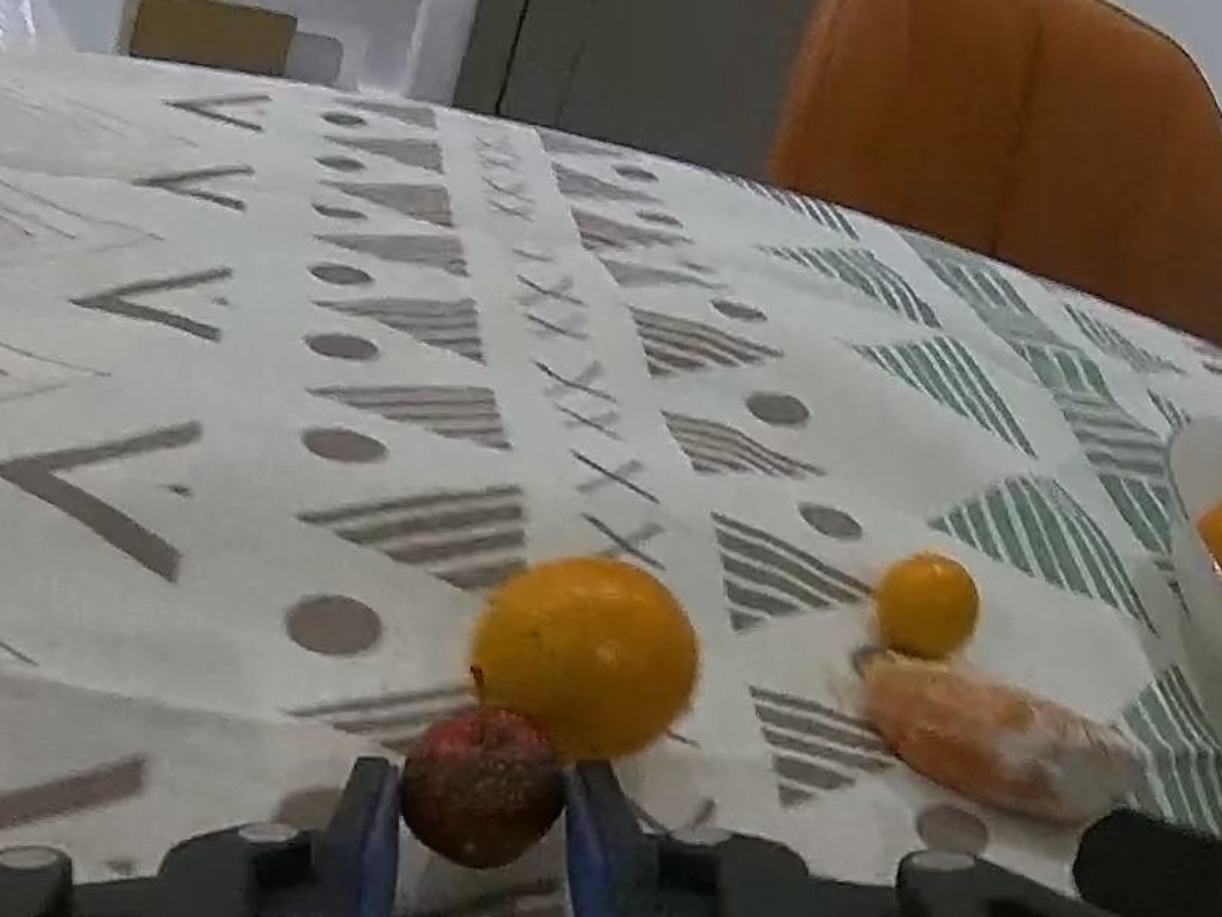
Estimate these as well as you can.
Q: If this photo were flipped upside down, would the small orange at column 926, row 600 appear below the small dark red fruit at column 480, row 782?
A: yes
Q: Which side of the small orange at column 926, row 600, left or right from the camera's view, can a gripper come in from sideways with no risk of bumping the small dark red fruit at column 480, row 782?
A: right
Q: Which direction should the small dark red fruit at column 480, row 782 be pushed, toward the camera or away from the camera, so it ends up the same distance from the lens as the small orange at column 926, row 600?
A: away from the camera
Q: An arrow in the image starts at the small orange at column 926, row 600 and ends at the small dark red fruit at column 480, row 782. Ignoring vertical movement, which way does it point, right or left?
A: left
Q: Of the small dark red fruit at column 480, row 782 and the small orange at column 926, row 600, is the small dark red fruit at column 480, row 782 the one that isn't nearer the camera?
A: no
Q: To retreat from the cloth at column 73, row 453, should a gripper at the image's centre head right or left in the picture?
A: right
